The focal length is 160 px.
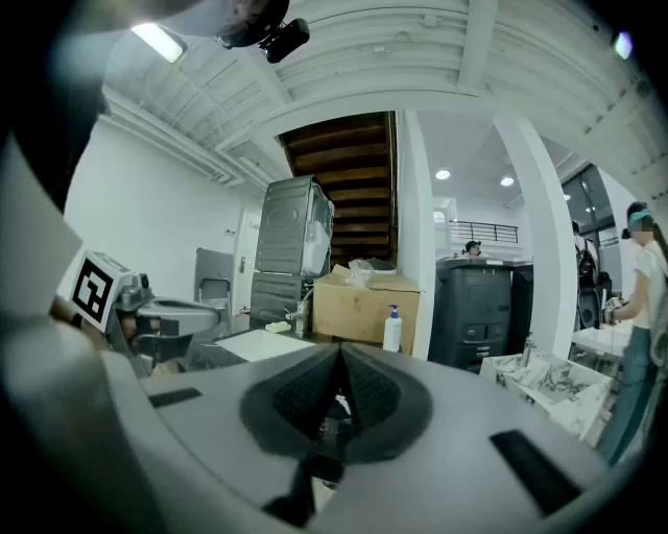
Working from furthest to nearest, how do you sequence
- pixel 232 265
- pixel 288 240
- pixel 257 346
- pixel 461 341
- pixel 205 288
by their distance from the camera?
1. pixel 232 265
2. pixel 205 288
3. pixel 288 240
4. pixel 461 341
5. pixel 257 346

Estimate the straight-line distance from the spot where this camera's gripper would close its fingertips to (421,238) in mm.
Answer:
969

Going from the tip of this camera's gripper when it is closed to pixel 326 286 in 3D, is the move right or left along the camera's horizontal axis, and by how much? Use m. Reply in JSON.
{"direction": "left", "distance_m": 0.054}

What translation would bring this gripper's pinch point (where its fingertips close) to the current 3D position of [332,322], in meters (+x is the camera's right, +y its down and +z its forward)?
(-0.022, 0.240, 0.672)

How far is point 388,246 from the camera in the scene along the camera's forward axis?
2.651 meters

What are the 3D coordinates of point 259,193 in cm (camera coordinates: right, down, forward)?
(-164.9, -151.5, 293.0)

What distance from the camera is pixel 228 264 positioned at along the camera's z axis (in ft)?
7.663

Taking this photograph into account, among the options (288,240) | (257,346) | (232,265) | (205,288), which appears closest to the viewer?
(257,346)

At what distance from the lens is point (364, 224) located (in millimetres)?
2447

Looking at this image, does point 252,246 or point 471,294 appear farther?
point 252,246

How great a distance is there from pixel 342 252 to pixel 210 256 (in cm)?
224.3

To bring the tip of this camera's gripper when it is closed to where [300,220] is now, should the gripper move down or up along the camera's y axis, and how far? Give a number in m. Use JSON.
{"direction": "up", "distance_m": 0.412}

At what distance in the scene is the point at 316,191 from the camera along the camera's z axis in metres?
1.322

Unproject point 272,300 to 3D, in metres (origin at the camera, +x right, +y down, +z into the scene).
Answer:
(-0.524, 0.284, 1.197)

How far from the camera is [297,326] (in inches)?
30.65

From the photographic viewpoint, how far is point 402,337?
2.220 feet

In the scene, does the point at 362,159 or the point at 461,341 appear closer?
the point at 461,341

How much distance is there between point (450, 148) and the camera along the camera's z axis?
6.174 ft

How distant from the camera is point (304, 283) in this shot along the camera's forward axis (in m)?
1.173

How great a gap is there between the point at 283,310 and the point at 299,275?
0.986 feet

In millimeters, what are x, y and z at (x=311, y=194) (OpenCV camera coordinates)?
(-222, -596, 1241)

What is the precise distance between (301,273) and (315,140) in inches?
62.05

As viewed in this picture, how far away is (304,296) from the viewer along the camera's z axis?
1.177 metres

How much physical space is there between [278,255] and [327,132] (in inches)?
58.57

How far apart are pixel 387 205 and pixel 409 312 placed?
6.154 feet

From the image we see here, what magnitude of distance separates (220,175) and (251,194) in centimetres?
83.0

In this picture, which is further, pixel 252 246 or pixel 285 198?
pixel 252 246
